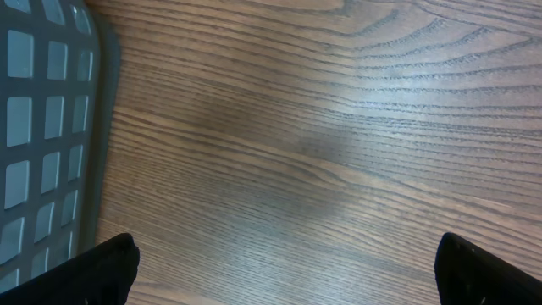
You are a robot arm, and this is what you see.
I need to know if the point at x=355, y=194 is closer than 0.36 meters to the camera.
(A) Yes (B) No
(A)
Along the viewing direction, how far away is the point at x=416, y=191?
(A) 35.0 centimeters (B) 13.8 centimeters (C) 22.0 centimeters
(C)
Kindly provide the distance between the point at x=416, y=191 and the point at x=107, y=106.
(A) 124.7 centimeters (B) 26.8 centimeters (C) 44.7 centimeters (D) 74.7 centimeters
(B)
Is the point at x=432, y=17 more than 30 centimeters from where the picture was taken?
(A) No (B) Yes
(A)
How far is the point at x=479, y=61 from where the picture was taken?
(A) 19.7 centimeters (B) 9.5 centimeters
(A)
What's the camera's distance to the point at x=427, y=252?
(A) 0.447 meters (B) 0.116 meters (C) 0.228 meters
(C)
